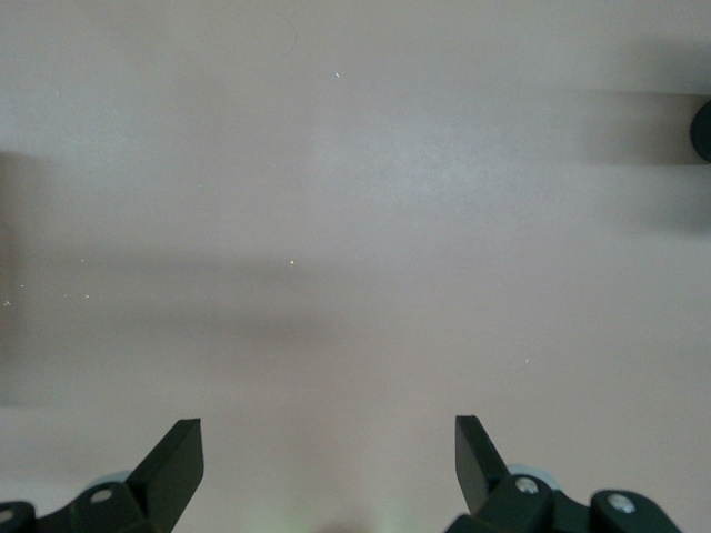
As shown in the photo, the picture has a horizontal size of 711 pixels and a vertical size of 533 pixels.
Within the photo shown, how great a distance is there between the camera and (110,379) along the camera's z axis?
66.9cm

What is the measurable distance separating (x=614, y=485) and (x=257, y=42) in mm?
881

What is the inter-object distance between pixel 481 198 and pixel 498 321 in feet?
0.62

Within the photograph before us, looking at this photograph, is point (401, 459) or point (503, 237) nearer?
point (503, 237)

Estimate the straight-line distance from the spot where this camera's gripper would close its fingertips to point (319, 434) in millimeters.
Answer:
561

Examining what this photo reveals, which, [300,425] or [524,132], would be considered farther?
[300,425]

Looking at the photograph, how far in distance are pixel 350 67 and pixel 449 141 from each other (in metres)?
0.17

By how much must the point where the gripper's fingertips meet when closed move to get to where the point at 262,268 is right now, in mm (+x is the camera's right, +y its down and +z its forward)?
(-132, -60, 479)

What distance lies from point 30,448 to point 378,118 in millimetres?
754

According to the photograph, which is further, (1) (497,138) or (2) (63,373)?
(2) (63,373)

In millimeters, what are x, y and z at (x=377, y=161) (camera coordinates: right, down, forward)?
(27, -154, 620)

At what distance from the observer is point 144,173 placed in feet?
2.04

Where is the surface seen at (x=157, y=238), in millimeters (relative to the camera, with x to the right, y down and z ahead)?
(-299, -45, 636)

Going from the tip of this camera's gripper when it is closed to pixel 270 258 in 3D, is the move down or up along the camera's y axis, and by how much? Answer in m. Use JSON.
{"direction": "up", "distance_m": 0.075}

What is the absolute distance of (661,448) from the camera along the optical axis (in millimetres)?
688

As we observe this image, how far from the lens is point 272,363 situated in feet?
2.18

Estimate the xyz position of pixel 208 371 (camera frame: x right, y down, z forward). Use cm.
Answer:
(-23.3, 16.1, 66.7)

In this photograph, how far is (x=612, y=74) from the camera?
0.60 metres

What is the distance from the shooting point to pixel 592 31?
59.4cm

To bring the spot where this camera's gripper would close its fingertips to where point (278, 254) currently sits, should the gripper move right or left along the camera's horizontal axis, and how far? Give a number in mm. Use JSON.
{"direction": "left", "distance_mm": 108}

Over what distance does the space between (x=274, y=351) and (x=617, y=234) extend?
1.787 ft

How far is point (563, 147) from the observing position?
2.025 feet

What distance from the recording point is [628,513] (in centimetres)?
9.1

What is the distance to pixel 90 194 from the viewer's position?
0.63m

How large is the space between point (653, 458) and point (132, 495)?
830mm
